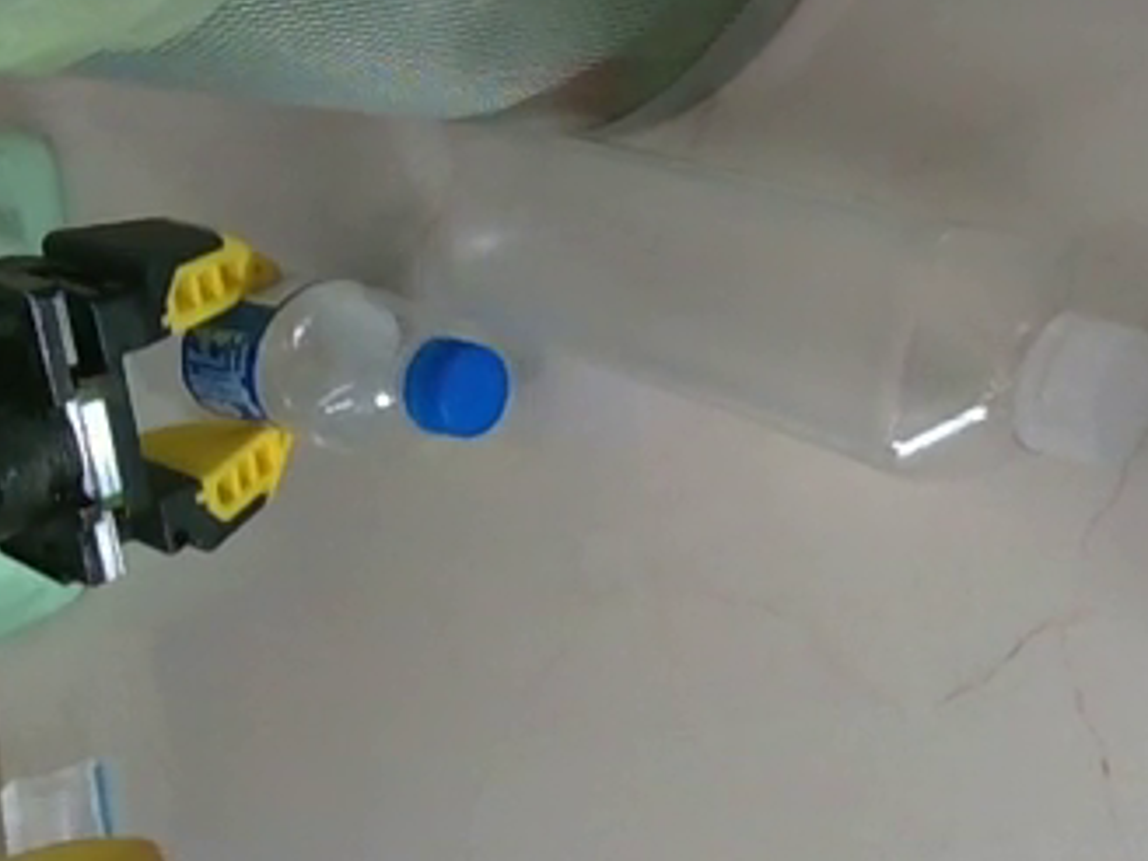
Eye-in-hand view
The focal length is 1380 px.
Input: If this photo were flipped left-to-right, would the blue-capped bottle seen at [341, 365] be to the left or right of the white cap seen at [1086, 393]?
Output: Right
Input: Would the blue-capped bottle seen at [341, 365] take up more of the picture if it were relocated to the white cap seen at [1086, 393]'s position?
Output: Yes
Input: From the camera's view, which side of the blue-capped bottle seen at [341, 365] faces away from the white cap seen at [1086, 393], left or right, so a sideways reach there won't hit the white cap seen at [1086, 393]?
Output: Left
